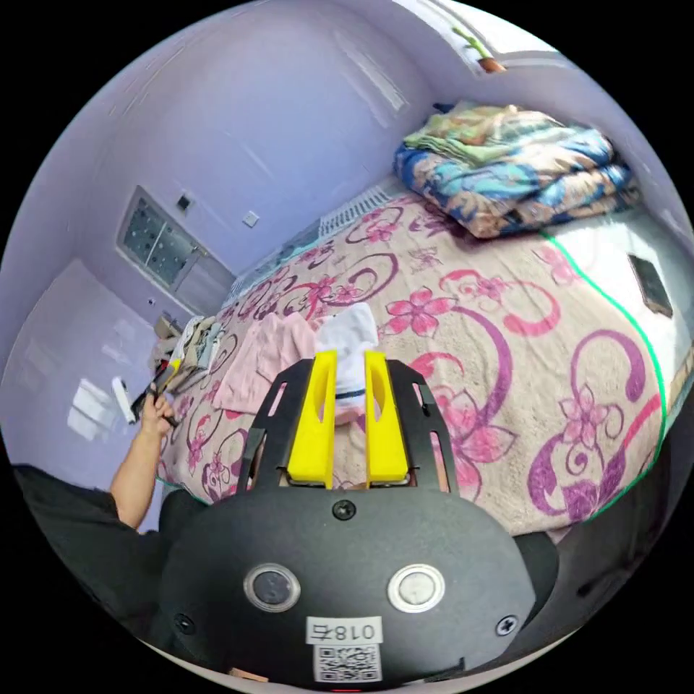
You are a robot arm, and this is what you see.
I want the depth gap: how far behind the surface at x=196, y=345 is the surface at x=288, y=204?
By about 44.1 cm.
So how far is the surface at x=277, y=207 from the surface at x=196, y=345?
About 108.7 cm.
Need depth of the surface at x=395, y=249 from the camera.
47.3 cm.
